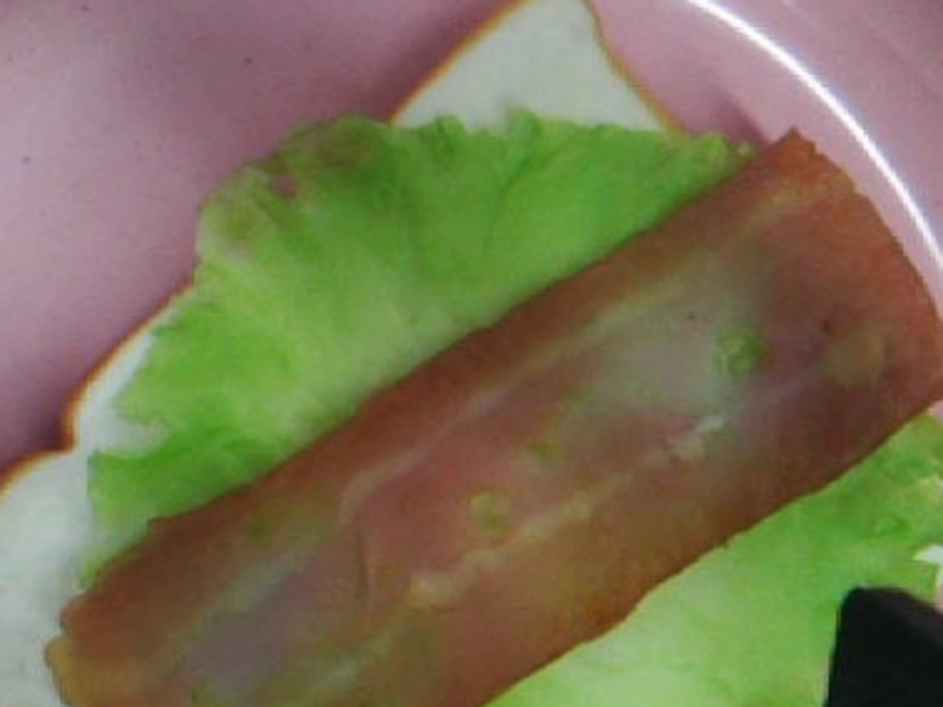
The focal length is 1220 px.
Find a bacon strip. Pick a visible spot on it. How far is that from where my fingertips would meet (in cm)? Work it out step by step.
Where the fingertips would meet: pixel (345, 684), depth: about 12.1 cm
Bacon strip: pixel (309, 626), depth: about 15.3 cm
Ahead = object depth - fingertip depth = 15.3 - 12.1 = 3.2 cm
Right of the fingertips: about -0.4 cm
Down from the fingertips: about 0.1 cm
Distance = sqrt(ahead^2 + right^2 + down^2) = sqrt(3.2^2 + (-0.4)^2 + 0.1^2) = 3.2 cm
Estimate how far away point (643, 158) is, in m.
0.177
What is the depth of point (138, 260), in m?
0.194
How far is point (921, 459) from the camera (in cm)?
17.3
